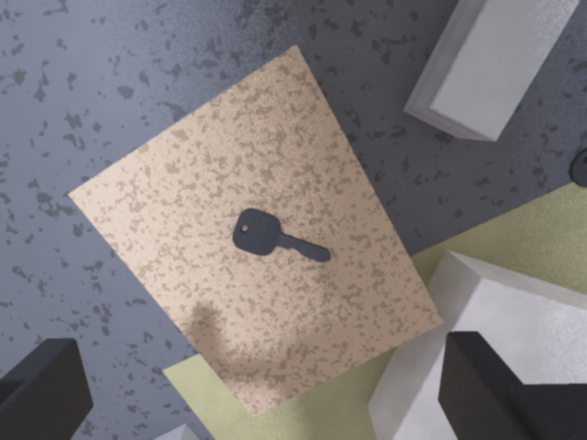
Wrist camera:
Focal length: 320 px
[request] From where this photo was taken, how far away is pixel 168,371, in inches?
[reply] roughly 9.7 in
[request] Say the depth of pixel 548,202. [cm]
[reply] roughly 21.4 cm
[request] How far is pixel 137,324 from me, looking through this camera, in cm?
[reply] roughly 23.4 cm
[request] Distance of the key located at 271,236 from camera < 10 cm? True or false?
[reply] false
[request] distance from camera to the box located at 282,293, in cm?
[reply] roughly 17.9 cm
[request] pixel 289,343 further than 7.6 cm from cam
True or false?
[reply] true
